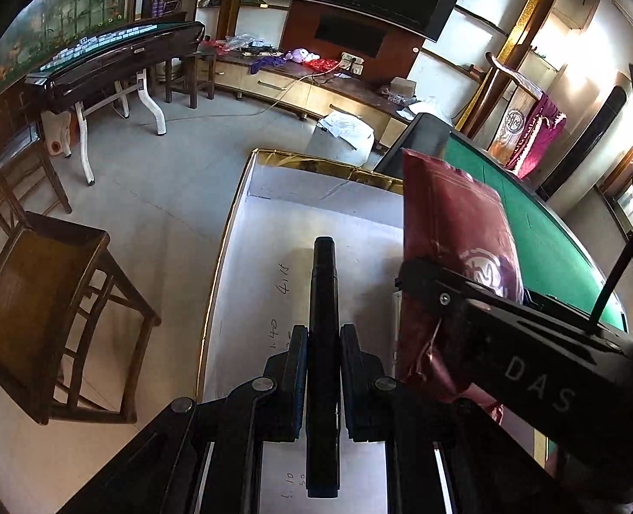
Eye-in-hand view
Report the depth value at pixel (175, 171). Write numbers in words.
=> One hundred sixteen centimetres
How long would a straight line from pixel (147, 163) to pixel (333, 51) be? Write numbers in words.
=> One hundred fifty-two centimetres
how far is pixel (256, 63) from pixel (298, 103) in real life
Write numbers in words.
=> Forty-five centimetres
Measure how far pixel (281, 47) and pixel (482, 126) are from each other. Write numbers in words.
=> One hundred sixty-five centimetres
Estimate how far from the lens pixel (298, 103) is. Write numbers in words.
=> One hundred fifty-eight centimetres
Report the depth value at pixel (333, 51). Write numbers in words.
=> One hundred fifty-four centimetres
In this picture, how far from the camera is pixel (256, 63)? Write numbers in words.
=> One hundred forty-five centimetres
How far away does pixel (281, 47) sit from the point where this was shot? Write numbers in words.
=> One hundred sixty-three centimetres
